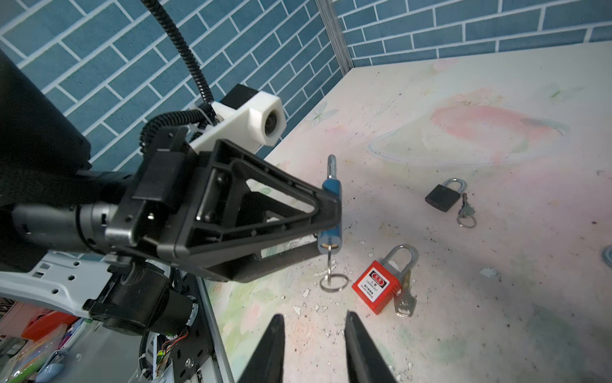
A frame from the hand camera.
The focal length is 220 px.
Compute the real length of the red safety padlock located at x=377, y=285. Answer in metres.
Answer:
0.091 metres
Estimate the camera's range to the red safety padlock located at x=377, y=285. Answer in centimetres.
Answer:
26.0 centimetres
